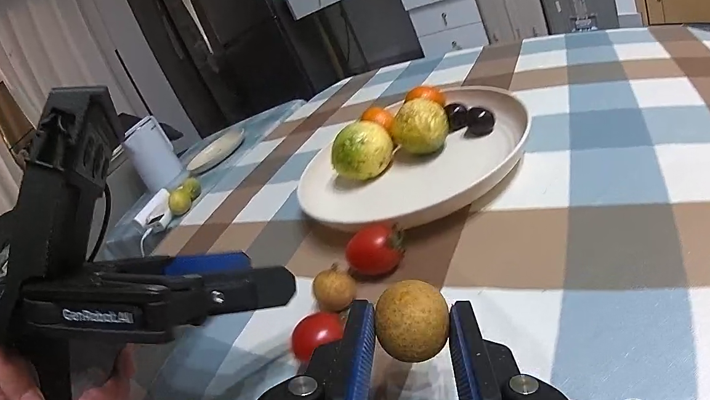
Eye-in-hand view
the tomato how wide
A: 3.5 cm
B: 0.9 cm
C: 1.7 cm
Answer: A: 3.5 cm
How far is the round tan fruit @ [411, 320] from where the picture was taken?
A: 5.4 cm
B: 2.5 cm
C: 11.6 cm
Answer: C: 11.6 cm
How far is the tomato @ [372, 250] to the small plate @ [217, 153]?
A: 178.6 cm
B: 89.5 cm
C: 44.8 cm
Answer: B: 89.5 cm
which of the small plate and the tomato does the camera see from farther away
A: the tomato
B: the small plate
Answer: B: the small plate
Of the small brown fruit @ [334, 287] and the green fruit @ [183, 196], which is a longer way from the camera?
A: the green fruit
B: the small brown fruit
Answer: A: the green fruit
